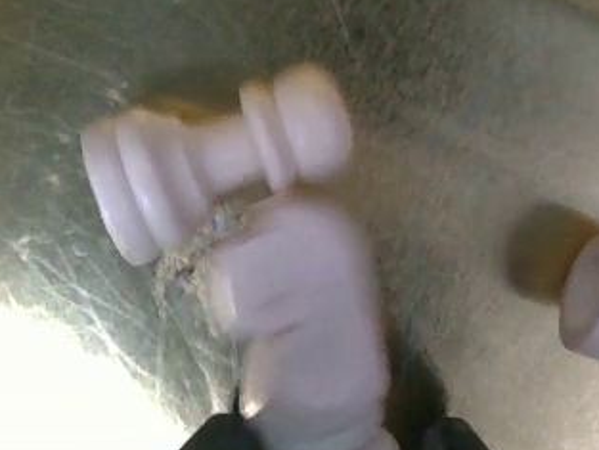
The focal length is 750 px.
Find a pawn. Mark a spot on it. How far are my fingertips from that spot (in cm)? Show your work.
Where the fingertips would meet: pixel (345, 447), depth ≈ 9.6 cm
Pawn: pixel (157, 167), depth ≈ 7.9 cm
Forward = object depth - fingertip depth = 7.9 - 9.6 = -1.7 cm
Right of the fingertips ≈ -2.0 cm
Down from the fingertips ≈ -3.5 cm
Straight-line distance = sqrt(forward^2 + right^2 + down^2) = sqrt((-1.7)^2 + (-2.0)^2 + (-3.5)^2) = 4.4 cm
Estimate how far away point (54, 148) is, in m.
0.091
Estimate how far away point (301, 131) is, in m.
0.083
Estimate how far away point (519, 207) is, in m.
0.092
